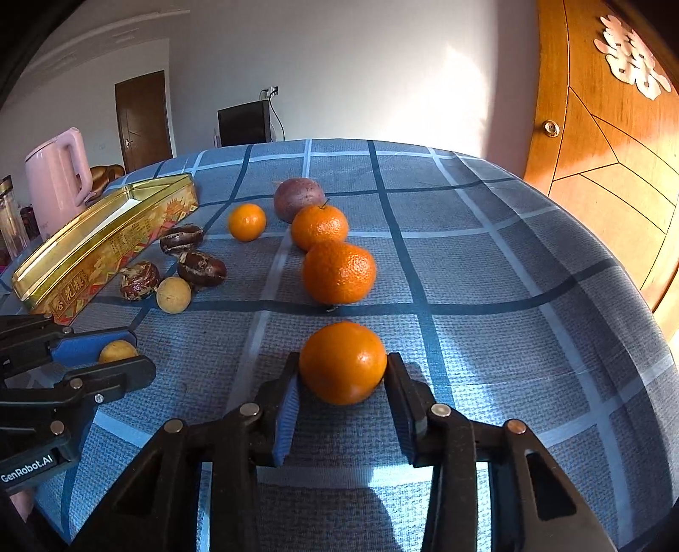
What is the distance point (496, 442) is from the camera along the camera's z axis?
0.204 ft

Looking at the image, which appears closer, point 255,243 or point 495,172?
point 255,243

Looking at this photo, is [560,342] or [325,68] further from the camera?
[325,68]

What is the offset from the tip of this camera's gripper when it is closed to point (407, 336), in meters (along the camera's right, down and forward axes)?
(0.037, -0.010, 0.021)

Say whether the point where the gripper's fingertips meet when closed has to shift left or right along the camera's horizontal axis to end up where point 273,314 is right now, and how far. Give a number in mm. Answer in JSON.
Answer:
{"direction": "left", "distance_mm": 45}

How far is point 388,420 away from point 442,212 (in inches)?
9.31

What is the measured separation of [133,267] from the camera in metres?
0.166

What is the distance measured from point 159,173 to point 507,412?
603 mm

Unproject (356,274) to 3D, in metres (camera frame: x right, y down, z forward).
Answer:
(0.008, -0.010, 0.151)

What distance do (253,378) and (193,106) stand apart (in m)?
3.690

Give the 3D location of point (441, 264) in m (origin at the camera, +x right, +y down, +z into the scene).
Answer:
(0.085, -0.024, 0.211)

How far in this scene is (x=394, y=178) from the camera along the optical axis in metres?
0.334

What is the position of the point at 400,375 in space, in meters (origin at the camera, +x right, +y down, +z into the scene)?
(0.023, 0.033, 0.098)

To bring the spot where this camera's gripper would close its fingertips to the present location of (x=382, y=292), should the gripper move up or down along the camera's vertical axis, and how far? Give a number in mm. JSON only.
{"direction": "up", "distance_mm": 36}

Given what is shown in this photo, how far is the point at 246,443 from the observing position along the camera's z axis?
6.3cm

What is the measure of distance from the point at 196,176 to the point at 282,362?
399 mm

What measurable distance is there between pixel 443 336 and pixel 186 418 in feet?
0.505

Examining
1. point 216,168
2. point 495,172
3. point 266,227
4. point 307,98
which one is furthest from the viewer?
point 307,98

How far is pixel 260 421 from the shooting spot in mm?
74

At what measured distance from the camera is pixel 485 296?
176 mm

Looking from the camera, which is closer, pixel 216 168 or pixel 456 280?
pixel 456 280

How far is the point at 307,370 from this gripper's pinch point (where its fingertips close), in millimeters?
32

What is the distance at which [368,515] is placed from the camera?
7.7cm

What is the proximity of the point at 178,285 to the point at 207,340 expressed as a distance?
0.046 metres

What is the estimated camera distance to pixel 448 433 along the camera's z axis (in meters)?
0.065

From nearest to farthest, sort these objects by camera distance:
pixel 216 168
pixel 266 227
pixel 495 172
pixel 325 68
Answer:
1. pixel 266 227
2. pixel 495 172
3. pixel 216 168
4. pixel 325 68

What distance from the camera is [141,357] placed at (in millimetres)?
100
